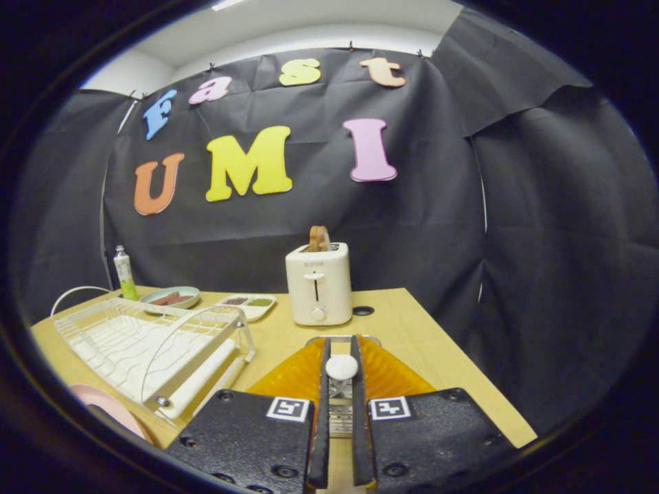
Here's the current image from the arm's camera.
[request] Check whether the camera can see a wooden desk. Return a boolean.
[reply] true
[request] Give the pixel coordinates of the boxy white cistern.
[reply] I can't spot any boxy white cistern.
[request] Find a cream toaster and give the pixel.
[reply] column 318, row 285
[request] Tell me which of the surface at column 498, row 138 and the surface at column 388, row 110 sits nearer to the lens.
[reply] the surface at column 498, row 138
[request] Give me the depth of the shallow bowl @ column 171, row 297.
[reply] approximately 0.564 meters
[request] What's the distance from my viewpoint to the small white divided tray?
[reply] approximately 0.553 meters
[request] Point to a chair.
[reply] I can't answer that: there isn't a chair in the photo.
